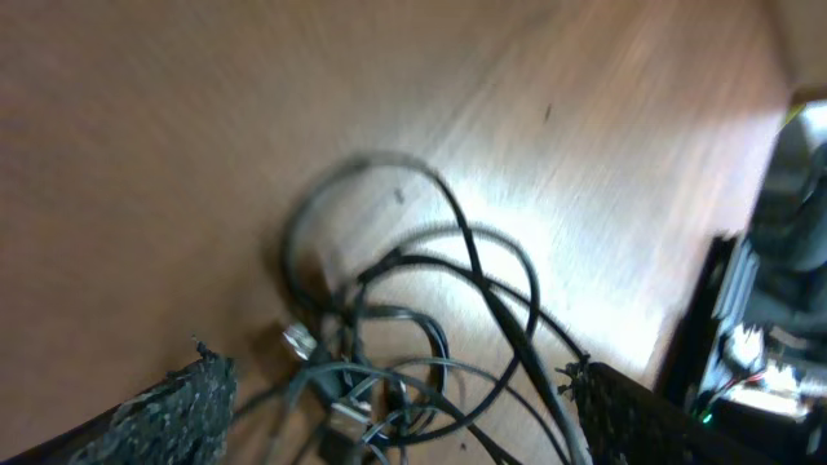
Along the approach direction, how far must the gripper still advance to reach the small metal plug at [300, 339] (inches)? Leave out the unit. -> 3.0
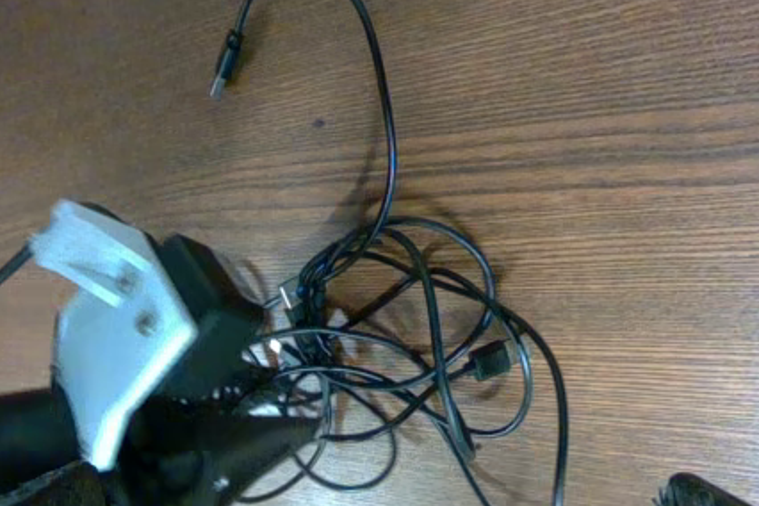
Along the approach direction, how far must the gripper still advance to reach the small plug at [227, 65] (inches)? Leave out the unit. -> 9.6
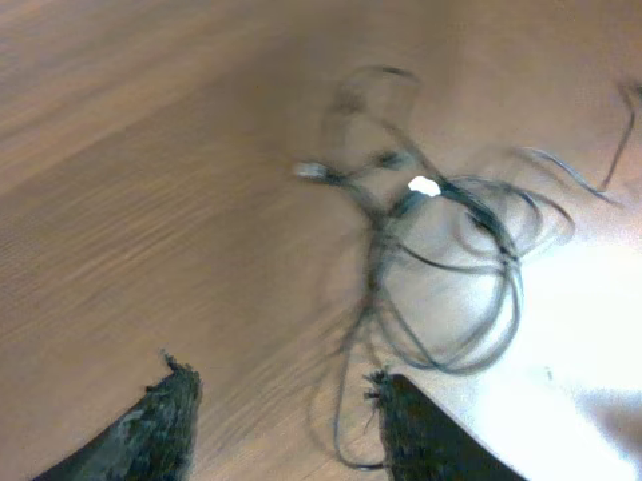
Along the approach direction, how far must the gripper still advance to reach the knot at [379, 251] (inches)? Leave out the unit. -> 11.1
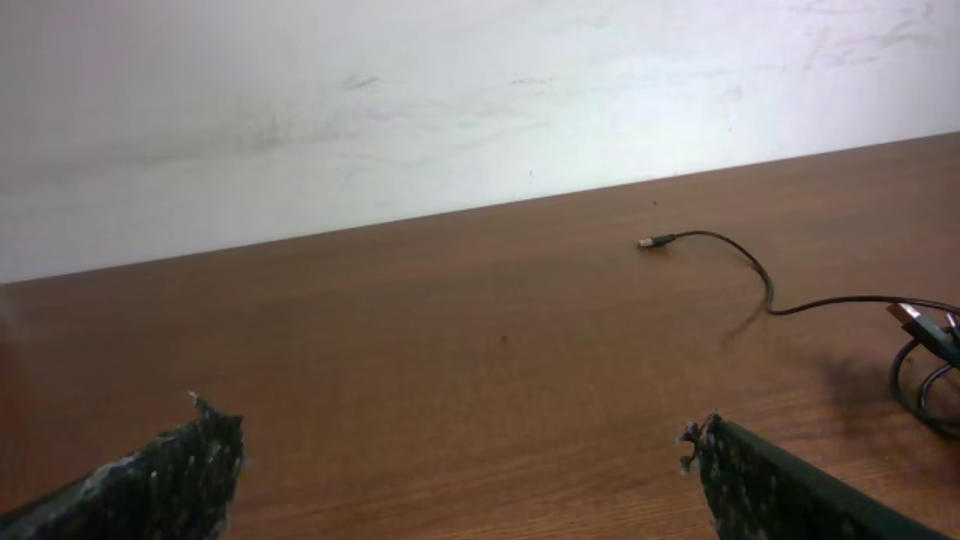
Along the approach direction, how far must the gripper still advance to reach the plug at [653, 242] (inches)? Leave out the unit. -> 15.3
